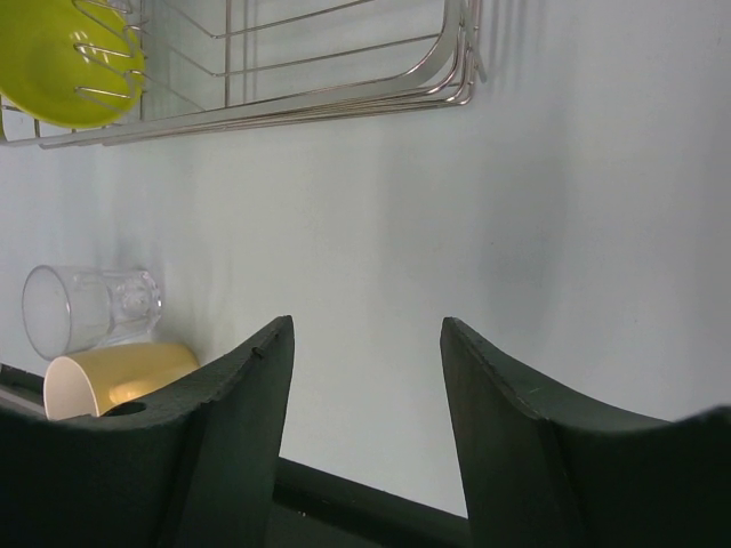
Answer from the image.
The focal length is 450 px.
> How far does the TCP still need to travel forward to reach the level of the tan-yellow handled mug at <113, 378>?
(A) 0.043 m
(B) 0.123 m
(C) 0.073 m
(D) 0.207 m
C
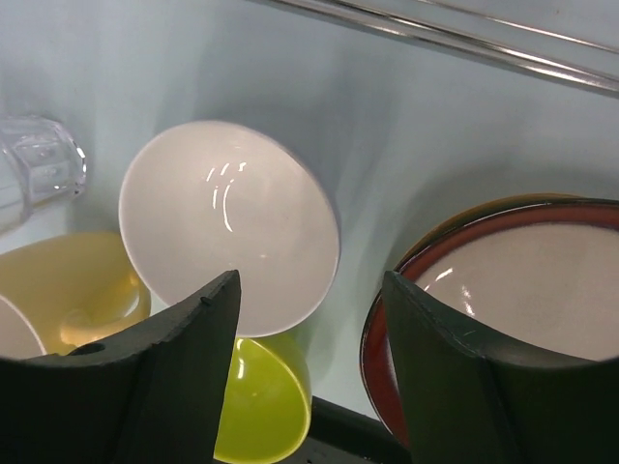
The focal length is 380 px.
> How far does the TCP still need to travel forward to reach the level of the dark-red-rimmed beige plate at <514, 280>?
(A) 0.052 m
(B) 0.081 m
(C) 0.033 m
C
